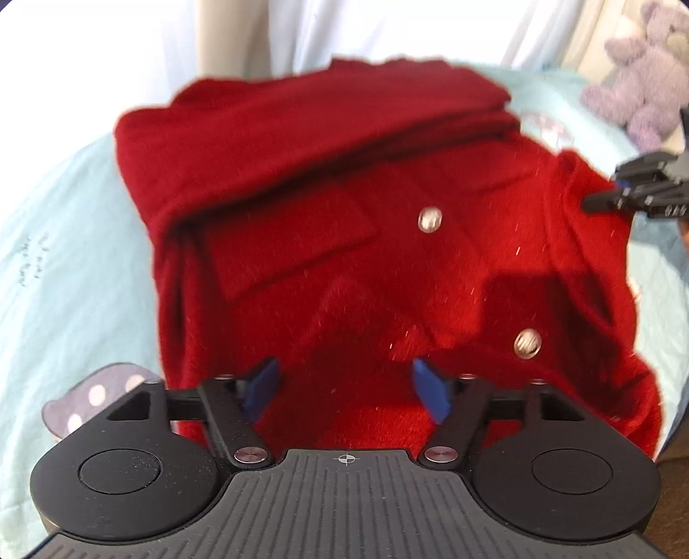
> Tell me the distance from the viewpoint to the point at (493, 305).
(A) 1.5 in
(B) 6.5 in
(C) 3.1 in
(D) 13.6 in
B
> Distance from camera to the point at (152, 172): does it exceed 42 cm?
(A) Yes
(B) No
B
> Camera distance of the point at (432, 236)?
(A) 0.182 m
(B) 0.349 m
A
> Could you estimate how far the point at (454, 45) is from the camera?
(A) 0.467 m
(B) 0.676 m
A
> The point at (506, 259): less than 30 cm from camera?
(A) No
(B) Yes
B
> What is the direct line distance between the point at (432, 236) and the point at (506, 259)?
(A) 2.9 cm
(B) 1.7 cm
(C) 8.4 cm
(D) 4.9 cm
D
